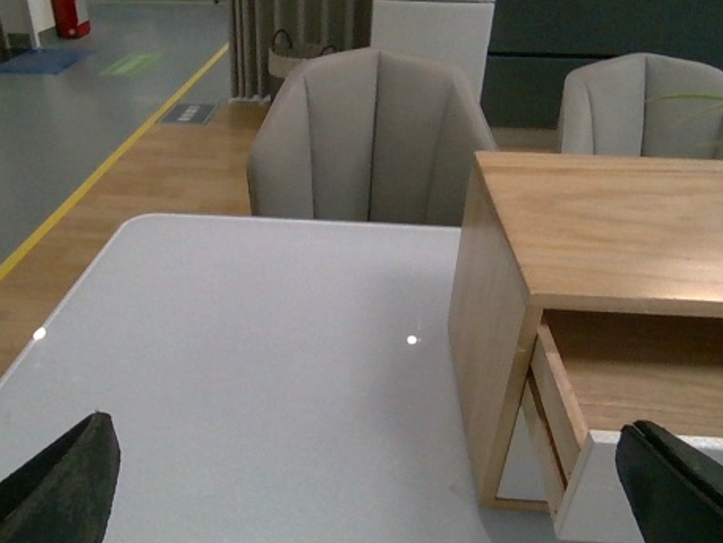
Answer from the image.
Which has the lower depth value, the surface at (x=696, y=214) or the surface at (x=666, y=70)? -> surface at (x=696, y=214)
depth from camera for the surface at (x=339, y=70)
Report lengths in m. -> 1.222
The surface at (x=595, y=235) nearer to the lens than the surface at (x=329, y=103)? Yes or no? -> Yes
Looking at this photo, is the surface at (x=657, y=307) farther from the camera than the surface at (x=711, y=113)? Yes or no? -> No
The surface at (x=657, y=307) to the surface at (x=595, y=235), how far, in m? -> 0.086
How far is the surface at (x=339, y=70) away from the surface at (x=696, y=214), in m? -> 0.840
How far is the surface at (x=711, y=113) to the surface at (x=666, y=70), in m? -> 0.136
